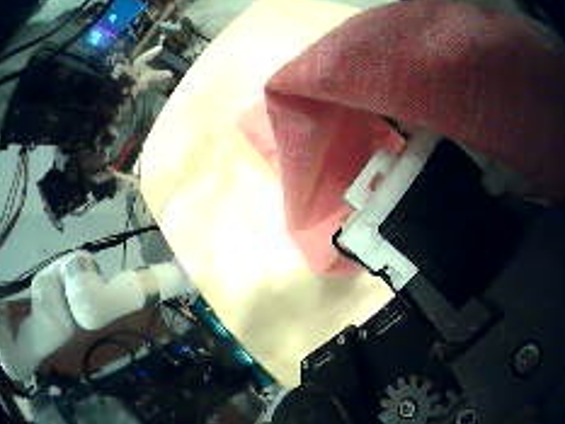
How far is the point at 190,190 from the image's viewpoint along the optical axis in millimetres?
412

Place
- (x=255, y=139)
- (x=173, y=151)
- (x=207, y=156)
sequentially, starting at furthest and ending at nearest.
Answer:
(x=173, y=151), (x=207, y=156), (x=255, y=139)

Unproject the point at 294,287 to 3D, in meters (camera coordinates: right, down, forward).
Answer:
(0.021, 0.131, 0.303)

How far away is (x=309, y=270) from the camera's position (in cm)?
29.4

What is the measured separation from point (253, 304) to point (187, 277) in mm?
215

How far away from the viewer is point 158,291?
0.35 meters

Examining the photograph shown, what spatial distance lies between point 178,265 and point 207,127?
354 mm

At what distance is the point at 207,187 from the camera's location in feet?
1.27

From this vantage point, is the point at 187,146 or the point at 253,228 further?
the point at 187,146

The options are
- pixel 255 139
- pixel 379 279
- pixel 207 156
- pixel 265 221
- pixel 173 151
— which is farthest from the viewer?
pixel 173 151

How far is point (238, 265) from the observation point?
0.35 metres

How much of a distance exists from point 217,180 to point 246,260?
178mm

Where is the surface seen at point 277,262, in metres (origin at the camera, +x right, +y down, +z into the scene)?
(-0.009, 0.090, 0.317)

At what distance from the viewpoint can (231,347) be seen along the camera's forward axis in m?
0.41

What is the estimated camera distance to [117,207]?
5.293 ft

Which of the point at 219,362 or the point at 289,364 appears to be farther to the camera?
the point at 219,362

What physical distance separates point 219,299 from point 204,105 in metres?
0.47

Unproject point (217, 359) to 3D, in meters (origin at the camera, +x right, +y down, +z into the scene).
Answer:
(-0.198, 0.435, 0.425)

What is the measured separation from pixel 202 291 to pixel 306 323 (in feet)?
0.84

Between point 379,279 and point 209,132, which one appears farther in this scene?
point 209,132

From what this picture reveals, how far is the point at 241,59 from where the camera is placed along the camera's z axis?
371mm

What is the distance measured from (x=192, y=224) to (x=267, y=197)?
207 millimetres

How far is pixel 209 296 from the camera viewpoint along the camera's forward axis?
15.06 inches
